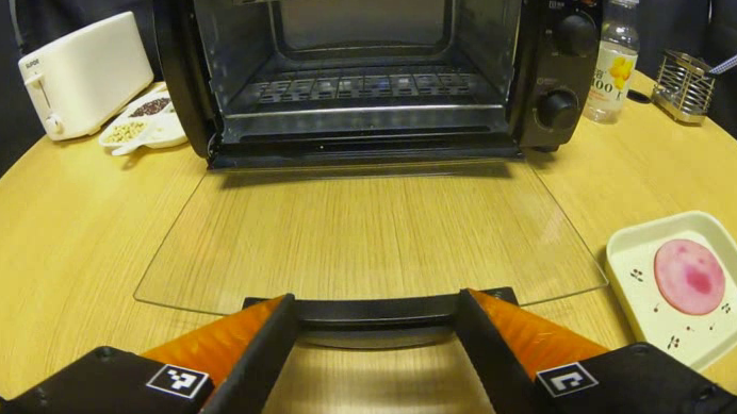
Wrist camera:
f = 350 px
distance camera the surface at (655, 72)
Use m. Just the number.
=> 0.582
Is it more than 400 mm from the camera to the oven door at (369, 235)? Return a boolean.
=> False
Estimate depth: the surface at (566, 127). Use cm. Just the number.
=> 24.5
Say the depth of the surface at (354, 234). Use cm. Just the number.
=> 24.1
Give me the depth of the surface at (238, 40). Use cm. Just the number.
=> 27.5
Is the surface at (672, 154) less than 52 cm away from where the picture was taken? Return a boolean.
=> True
